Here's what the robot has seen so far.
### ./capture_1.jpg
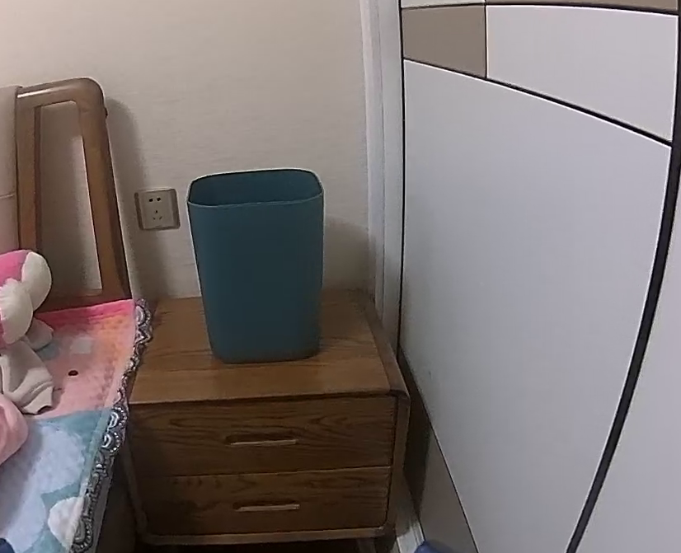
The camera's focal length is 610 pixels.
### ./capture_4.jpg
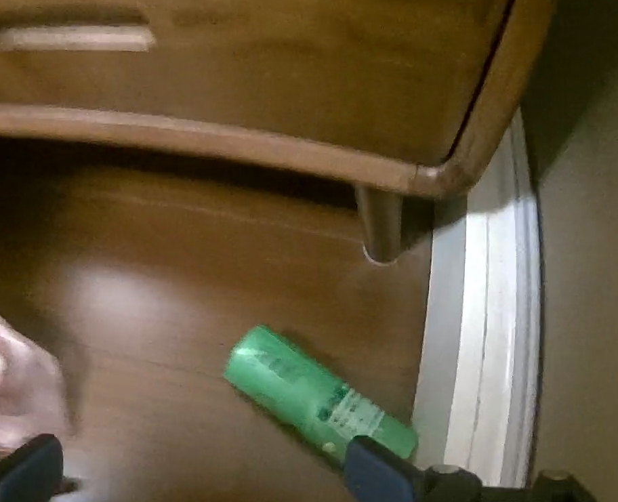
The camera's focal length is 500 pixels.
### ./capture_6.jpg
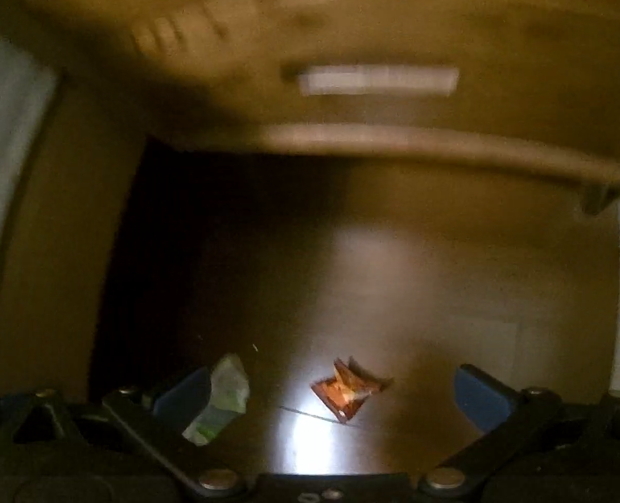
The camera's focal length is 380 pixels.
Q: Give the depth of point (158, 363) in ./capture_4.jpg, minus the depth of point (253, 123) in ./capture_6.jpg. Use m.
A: 0.063 meters
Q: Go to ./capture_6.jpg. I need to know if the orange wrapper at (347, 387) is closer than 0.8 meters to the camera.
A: Yes
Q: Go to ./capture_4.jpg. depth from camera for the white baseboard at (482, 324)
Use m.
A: 0.327 meters
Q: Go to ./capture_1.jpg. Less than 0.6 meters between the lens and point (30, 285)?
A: No
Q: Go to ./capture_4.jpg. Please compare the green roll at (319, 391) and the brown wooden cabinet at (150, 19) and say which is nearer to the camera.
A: The brown wooden cabinet
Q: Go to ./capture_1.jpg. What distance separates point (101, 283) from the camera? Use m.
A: 1.157 meters
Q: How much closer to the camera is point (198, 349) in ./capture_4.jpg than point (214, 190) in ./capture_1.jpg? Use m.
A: 0.749 meters
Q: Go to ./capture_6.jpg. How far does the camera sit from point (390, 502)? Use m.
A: 0.048 meters
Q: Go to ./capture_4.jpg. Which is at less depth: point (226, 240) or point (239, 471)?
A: Point (239, 471)
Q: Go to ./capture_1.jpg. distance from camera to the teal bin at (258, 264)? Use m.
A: 0.981 meters
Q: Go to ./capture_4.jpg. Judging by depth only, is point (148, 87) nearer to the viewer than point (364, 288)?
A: Yes
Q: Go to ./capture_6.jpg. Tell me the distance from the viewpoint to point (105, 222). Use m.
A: 0.353 meters
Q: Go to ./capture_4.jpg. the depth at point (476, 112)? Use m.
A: 0.260 meters
